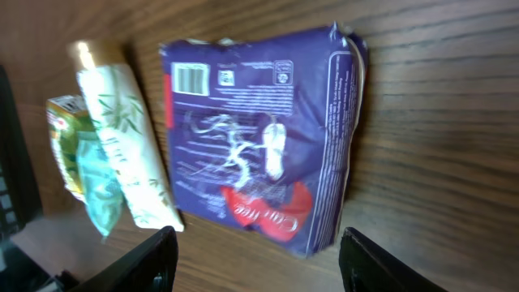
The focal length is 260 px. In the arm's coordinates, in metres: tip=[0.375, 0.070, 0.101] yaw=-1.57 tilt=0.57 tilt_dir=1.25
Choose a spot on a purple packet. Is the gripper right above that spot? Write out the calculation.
Purple packet: pixel (263, 96)
Where the gripper would land: (309, 189)
Offset right in the image ~ -0.027 m
Offset up in the image ~ 0.047 m
Image right, in the arm's axes = (cos(yaw), sin(yaw)) = (cos(-1.57), sin(-1.57)) = (0.001, -1.000)
Image up, in the arm's axes = (-sin(yaw), cos(yaw)) = (1.000, 0.001)
Move = offset right * image right + offset up * image up = -0.027 * (0.001, -1.000) + 0.047 * (1.000, 0.001) = (0.047, 0.027) m
New position = tip + move = (0.375, 0.070) + (0.047, 0.027) = (0.422, 0.097) m
Length of the move = sqrt(0.047**2 + 0.027**2) = 0.054 m
Lined up (within 0.02 m)? 0.054 >= 0.02, so no
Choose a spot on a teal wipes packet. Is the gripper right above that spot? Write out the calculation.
Teal wipes packet: pixel (101, 186)
Where the gripper would land: (309, 189)
Offset right in the image ~ -0.237 m
Offset up in the image ~ -0.059 m
Image right, in the arm's axes = (cos(yaw), sin(yaw)) = (cos(-1.57), sin(-1.57)) = (0.001, -1.000)
Image up, in the arm's axes = (-sin(yaw), cos(yaw)) = (1.000, 0.001)
Move = offset right * image right + offset up * image up = -0.237 * (0.001, -1.000) + (-0.059) * (1.000, 0.001) = (-0.059, 0.237) m
New position = tip + move = (0.375, 0.070) + (-0.059, 0.237) = (0.316, 0.307) m
Length of the move = sqrt((-0.059)**2 + 0.237**2) = 0.244 m
Lined up (within 0.02 m)? 0.244 >= 0.02, so no
